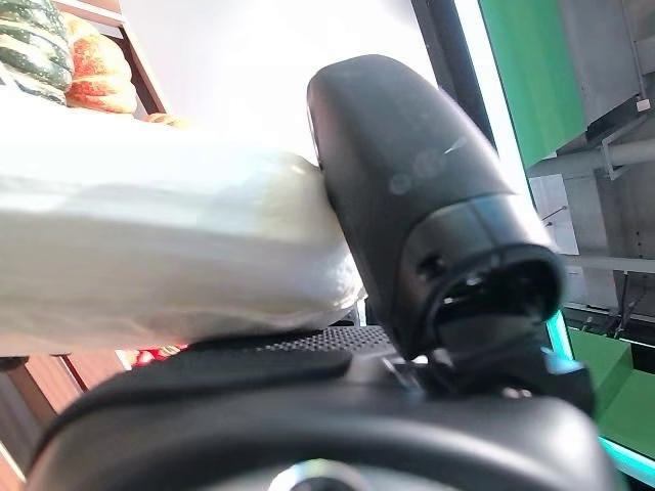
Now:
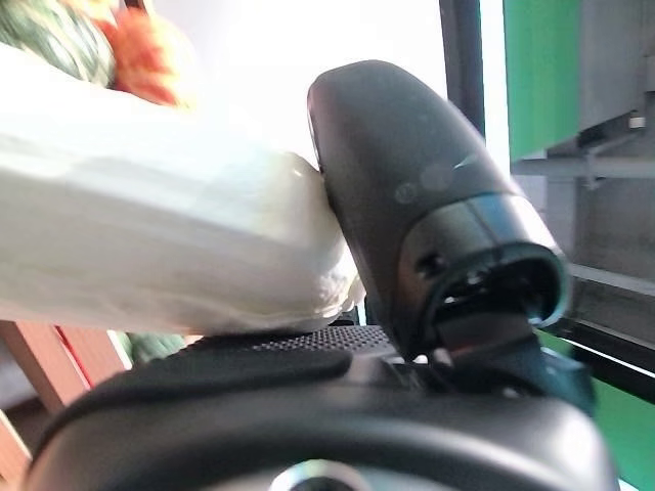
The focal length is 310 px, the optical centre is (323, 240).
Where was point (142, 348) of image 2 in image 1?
hidden
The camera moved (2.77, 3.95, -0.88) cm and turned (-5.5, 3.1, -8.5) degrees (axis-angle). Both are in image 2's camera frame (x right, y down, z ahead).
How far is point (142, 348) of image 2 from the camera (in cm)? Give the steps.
Same point in image 1: hidden, so can't triangulate
Depth ≈ 53.1 cm
